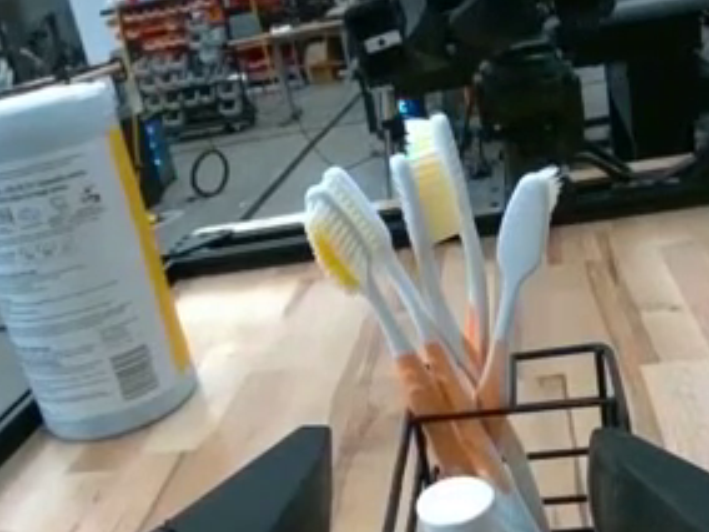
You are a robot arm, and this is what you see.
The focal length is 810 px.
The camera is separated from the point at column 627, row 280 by 56.1 centimetres.
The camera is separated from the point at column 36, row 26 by 433.3 centimetres.
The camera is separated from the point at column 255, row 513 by 7.7 centimetres.
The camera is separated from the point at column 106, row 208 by 49.9 centimetres.
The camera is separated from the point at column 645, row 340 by 48.6 centimetres.
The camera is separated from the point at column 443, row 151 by 25.4 centimetres.
